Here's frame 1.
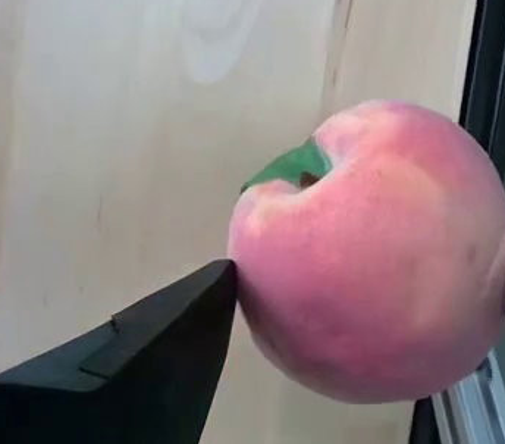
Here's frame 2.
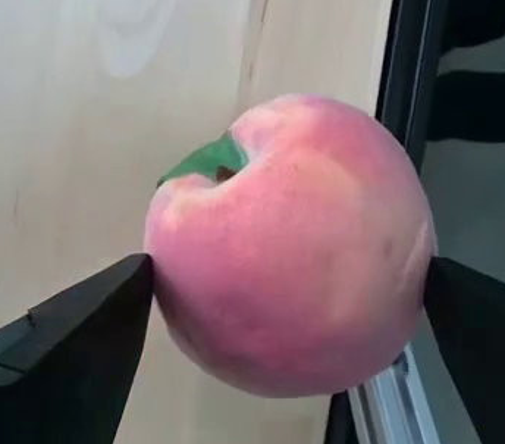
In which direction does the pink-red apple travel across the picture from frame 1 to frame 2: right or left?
Left.

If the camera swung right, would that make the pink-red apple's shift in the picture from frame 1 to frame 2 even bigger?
Yes.

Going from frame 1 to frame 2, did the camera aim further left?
No.

